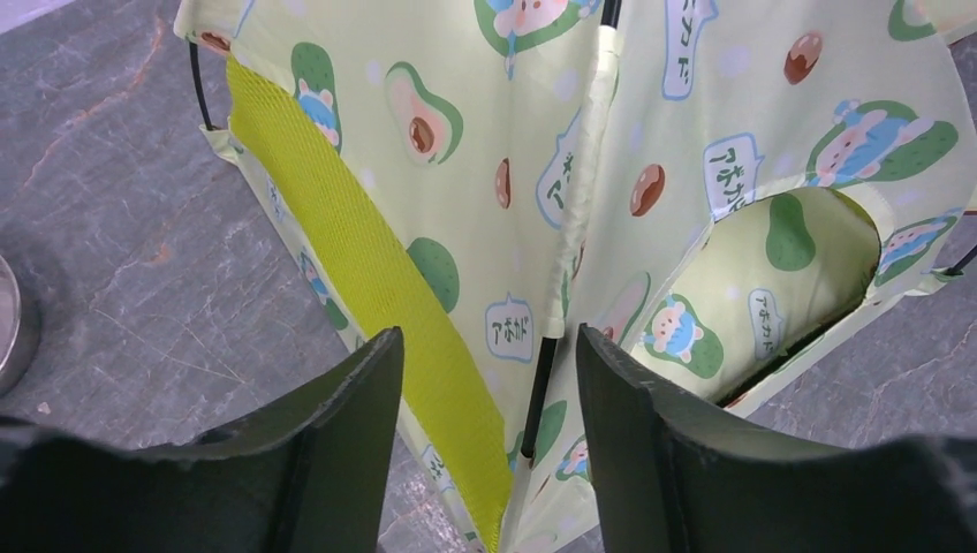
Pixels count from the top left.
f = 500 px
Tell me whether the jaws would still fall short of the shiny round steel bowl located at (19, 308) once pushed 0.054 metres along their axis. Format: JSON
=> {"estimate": true}
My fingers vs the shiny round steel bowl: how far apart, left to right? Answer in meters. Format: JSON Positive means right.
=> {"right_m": -0.32}
